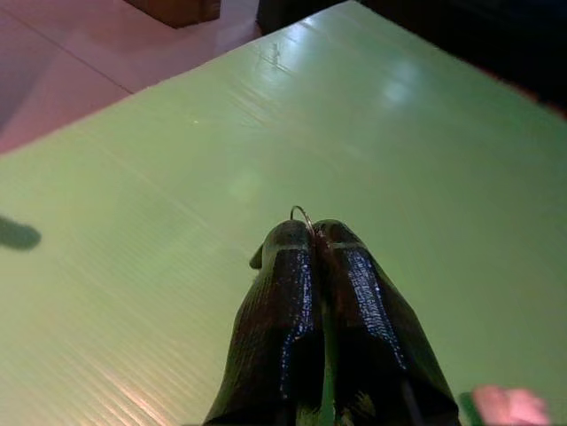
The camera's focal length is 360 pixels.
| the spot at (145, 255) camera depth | 16.9 cm |
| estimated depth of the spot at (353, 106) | 30.8 cm |
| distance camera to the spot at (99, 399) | 12.9 cm |
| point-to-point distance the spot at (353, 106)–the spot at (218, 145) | 13.7 cm |
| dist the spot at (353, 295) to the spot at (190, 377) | 10.4 cm |
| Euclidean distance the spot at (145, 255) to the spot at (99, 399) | 6.2 cm |
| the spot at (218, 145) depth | 23.1 cm |
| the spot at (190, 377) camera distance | 14.1 cm |
